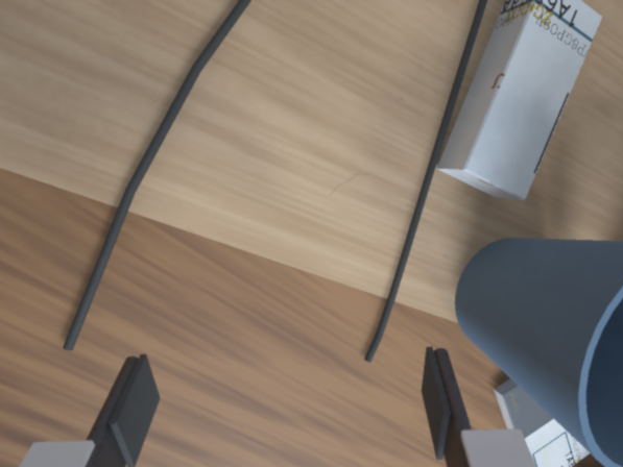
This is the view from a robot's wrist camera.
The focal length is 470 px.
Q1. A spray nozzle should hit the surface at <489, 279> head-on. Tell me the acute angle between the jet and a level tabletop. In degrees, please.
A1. 8°

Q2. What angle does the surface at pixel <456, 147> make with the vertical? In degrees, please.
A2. 0°

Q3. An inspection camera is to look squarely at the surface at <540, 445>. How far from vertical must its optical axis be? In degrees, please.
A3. 0°

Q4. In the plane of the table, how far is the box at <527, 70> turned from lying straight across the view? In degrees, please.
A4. 67°

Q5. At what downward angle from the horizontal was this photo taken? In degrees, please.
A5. 71°

